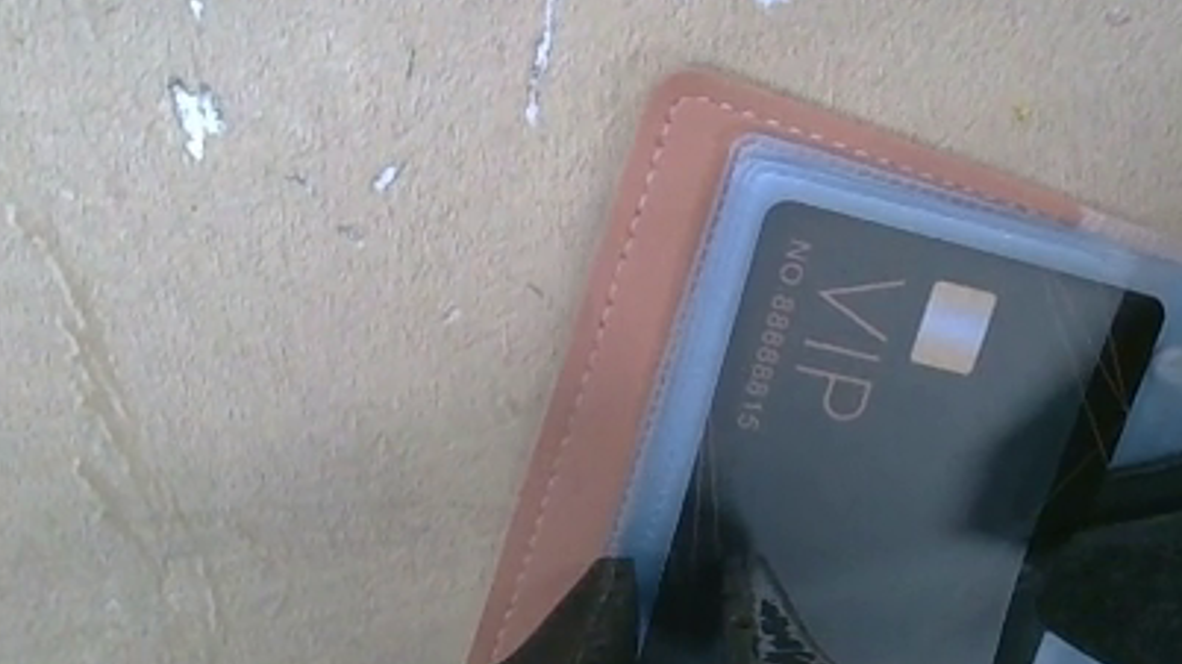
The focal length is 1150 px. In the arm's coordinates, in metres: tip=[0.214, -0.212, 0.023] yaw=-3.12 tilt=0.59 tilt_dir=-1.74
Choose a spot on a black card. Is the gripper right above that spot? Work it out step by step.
Black card: at (921, 395)
Where the gripper would land: (676, 561)
Offset right in the image: about 0.032 m
Offset up in the image: about 0.022 m
Image right, in the arm's axes = (cos(yaw), sin(yaw)) = (cos(-3.12), sin(-3.12)) = (-1.000, -0.022)
Image up, in the arm's axes = (-sin(yaw), cos(yaw)) = (0.022, -1.000)
Move = offset right * image right + offset up * image up = 0.032 * (-1.000, -0.022) + 0.022 * (0.022, -1.000) = (-0.032, -0.023) m
Target = tip + move = (0.214, -0.212) + (-0.032, -0.023) = (0.182, -0.235) m
Length of the move = sqrt((-0.032)^2 + (-0.023)^2) = 0.039 m
Lined up (within 0.02 m)? 0.039 >= 0.02, so no
